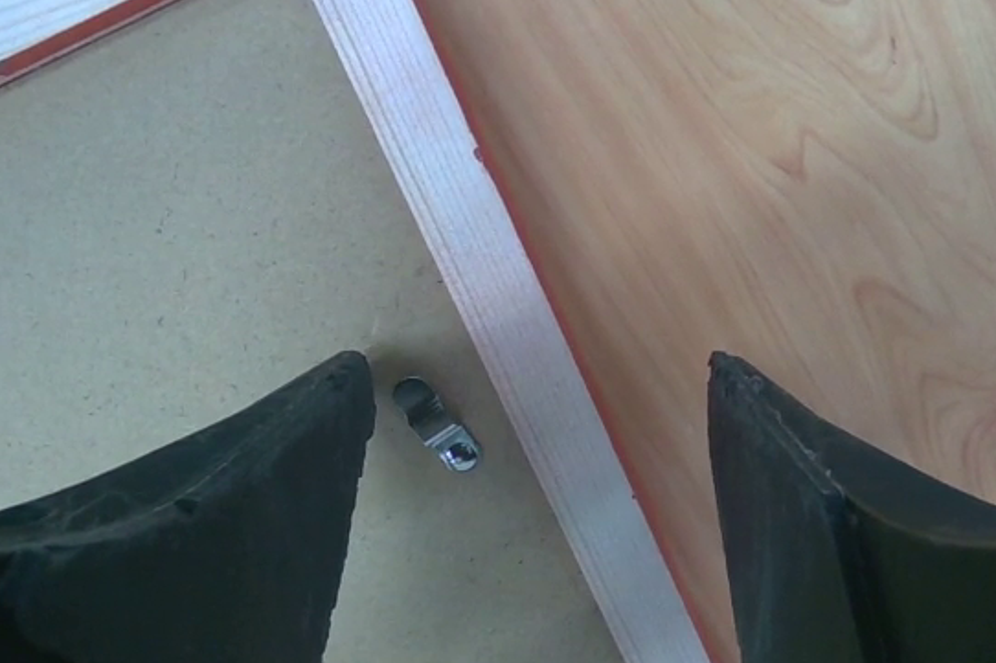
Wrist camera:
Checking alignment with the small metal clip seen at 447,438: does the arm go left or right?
Left
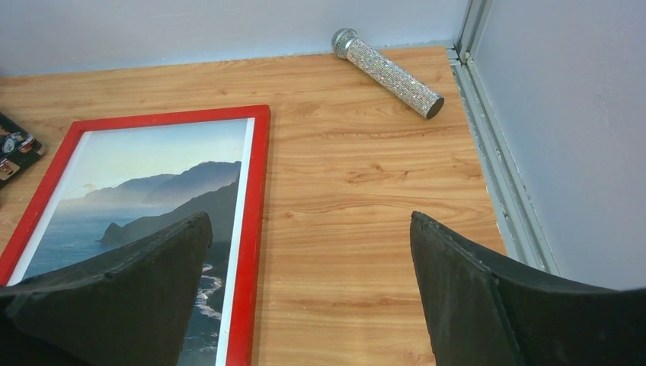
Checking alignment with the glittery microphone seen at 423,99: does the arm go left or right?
Right
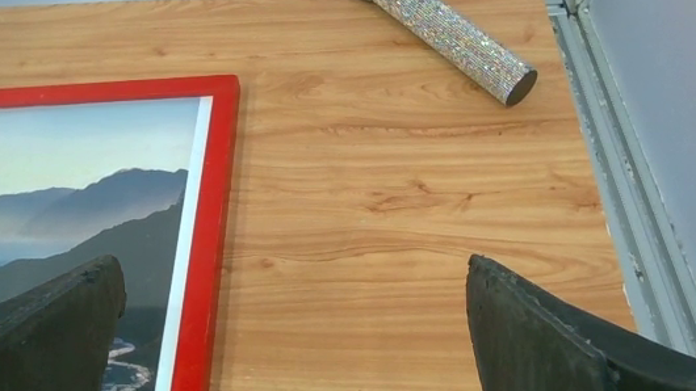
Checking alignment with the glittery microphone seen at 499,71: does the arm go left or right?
Right
